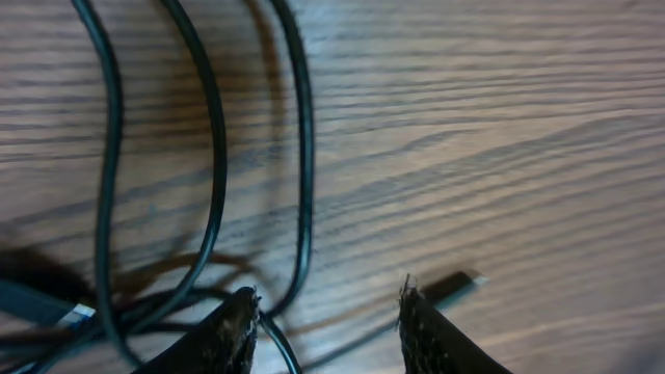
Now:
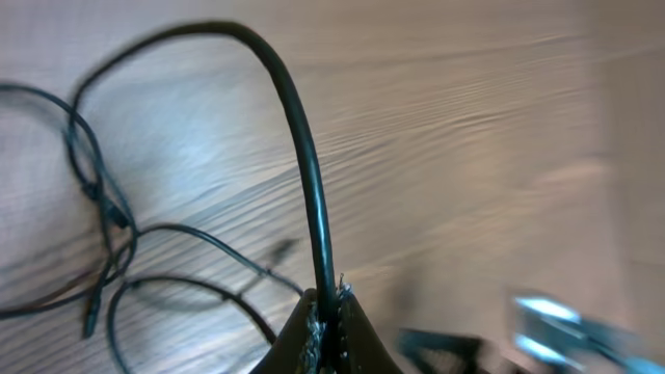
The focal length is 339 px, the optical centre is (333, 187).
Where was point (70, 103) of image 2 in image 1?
out of view
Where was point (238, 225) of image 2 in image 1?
[452, 214]
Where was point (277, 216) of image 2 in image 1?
[518, 211]
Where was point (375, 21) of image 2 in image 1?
out of view
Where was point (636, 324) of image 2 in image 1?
out of view
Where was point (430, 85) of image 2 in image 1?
out of view
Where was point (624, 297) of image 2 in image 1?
out of view
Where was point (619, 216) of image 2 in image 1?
out of view
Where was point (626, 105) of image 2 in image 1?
out of view
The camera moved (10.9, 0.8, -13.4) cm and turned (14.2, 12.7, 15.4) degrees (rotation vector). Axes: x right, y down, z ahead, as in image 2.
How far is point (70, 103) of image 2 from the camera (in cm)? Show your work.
Same point in image 1: out of view, so can't triangulate
Estimated depth ≈ 23.5 cm
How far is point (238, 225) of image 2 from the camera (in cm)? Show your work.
Same point in image 1: (452, 214)
Lens distortion: small
Corrected for the turn = (452, 214) rotated by (-14.2, -12.7, -15.4) degrees = (390, 274)
Disparity in x = 390 − 238 = 152 px
Pixels from centre = 390 − 333 = 57 px
Depth = (focal length × move right − pixels from centre × move ahead) ÷ disparity = (339 × 10.9 − 57 × (-13.4)) ÷ 152 = (3695.1 − (-763.8)) ÷ 152 = 4458.9 ÷ 152 = 29.3 cm
